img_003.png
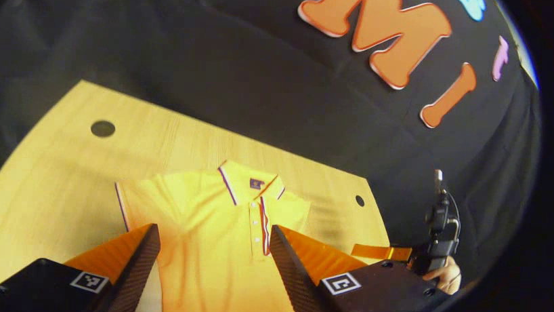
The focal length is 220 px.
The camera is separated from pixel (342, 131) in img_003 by 63.9 cm.
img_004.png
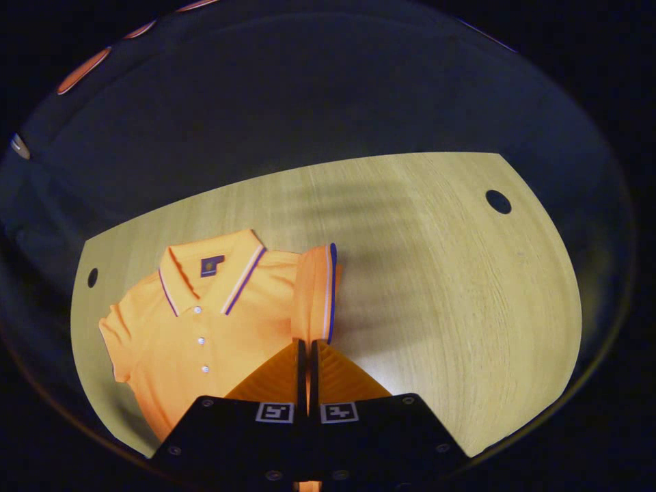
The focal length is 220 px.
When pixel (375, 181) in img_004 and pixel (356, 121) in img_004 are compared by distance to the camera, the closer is pixel (356, 121) in img_004.
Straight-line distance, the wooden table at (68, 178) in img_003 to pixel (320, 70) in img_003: 57.2 cm.
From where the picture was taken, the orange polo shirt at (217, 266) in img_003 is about 30.9 cm away.
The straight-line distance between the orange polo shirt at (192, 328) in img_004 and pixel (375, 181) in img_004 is 35.5 cm.
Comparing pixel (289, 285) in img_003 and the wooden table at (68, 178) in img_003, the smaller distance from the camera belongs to pixel (289, 285) in img_003.
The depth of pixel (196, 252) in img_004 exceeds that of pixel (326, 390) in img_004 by 19.6 cm.
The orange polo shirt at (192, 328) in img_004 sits 22.4 cm from the camera.
